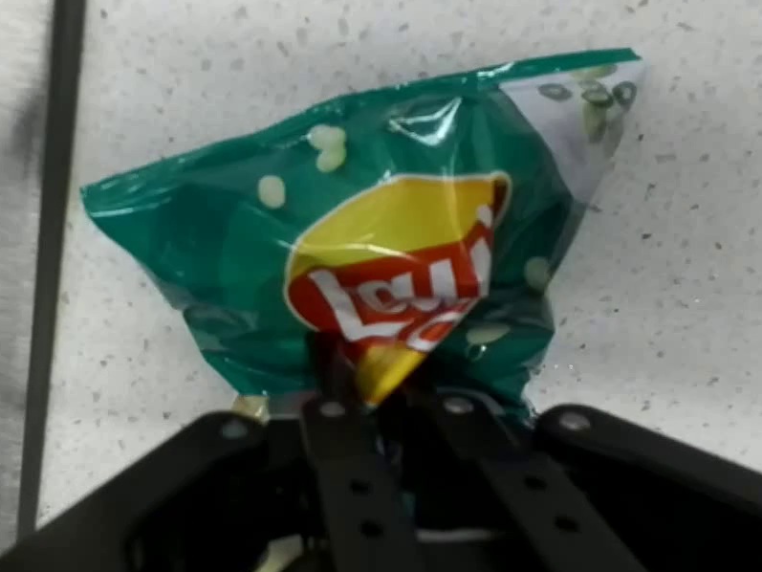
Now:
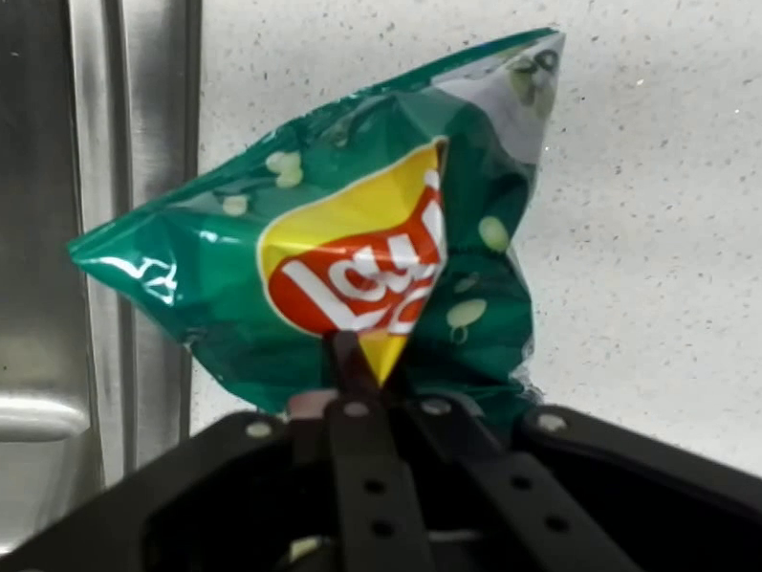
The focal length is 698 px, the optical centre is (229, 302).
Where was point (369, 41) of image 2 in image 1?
hidden
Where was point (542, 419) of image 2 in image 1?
on the gripper
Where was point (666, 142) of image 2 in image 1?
[718, 373]
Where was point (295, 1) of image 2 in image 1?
[218, 112]
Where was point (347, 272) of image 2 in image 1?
moved
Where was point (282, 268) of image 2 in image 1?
moved
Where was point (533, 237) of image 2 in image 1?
hidden
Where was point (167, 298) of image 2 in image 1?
moved
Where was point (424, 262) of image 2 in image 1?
moved
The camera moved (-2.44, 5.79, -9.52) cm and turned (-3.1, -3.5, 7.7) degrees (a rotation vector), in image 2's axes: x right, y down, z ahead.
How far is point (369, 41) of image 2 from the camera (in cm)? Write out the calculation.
Same point in image 1: hidden, so can't triangulate
Depth ~ 27.3 cm
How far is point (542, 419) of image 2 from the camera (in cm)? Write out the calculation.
Same point in image 1: it moves with the camera, so can't triangulate
Depth ~ 11.8 cm
